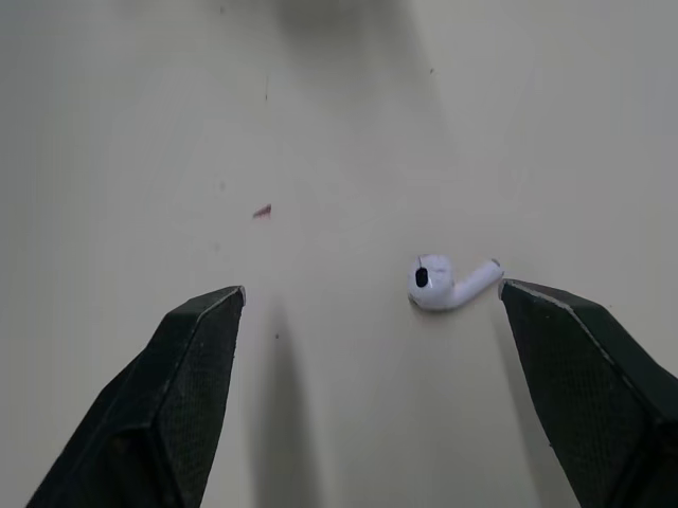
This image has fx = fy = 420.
how far away is the spot at (389, 314) from the camera in this shot
I need it in mm. Reply in plain English. The spot at (389, 314) appears at a camera distance of 130 mm.
Is the distance from the camera to the spot at (600, 395) smaller than the distance from the camera to the earbud at pixel (445, 285)? Return a boolean. true
I'm wondering how far the spot at (598, 322) is from the earbud at pixel (445, 285). I need it in mm. Reply in plain English. Measured point to point, the earbud at pixel (445, 285) and the spot at (598, 322) are 56 mm apart.
Between the spot at (413, 43) and the spot at (598, 322), which is at greater depth? Reply in plain English. As for the spot at (413, 43) and the spot at (598, 322), the farther away is the spot at (413, 43).
Is the camera closer to the spot at (594, 332) than to the spot at (315, 363)? Return a boolean. true
